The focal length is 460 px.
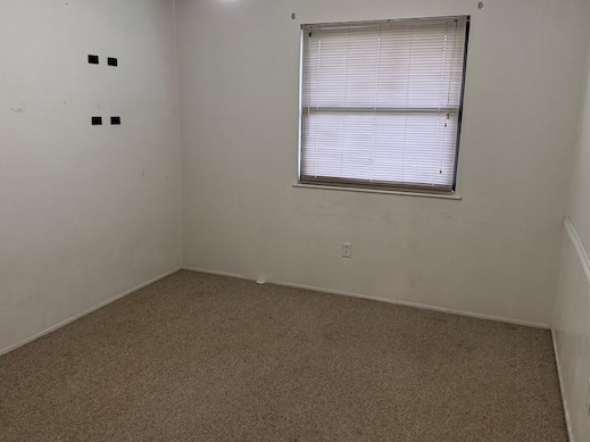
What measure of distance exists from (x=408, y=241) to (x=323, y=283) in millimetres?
773

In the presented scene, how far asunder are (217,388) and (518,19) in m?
2.80

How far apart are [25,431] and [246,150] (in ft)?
7.79

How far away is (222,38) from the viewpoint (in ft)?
11.7

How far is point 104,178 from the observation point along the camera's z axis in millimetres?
3229

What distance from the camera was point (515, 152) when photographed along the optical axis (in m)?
2.98

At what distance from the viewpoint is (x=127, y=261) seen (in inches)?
140

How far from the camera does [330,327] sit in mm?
3084

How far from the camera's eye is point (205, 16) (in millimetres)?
3580

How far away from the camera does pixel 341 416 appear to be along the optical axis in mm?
2192

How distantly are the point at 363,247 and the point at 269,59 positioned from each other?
62.8 inches

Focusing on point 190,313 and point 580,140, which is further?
point 190,313

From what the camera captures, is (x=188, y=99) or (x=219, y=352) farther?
(x=188, y=99)

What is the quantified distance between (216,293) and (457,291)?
1809 millimetres

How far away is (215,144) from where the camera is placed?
3786 mm

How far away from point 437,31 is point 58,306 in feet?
10.1

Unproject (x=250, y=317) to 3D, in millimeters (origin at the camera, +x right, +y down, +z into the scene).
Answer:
(-310, 673, 3208)

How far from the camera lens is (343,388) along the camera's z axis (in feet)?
7.93

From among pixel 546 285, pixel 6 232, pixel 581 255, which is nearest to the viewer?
pixel 581 255

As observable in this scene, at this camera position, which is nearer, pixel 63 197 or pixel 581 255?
pixel 581 255

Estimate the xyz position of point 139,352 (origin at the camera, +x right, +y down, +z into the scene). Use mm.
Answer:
(-924, 781, 2722)

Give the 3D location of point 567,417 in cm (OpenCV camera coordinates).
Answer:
(126, 91, 216)

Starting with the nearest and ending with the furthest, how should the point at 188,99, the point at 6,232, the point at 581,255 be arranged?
the point at 581,255 < the point at 6,232 < the point at 188,99
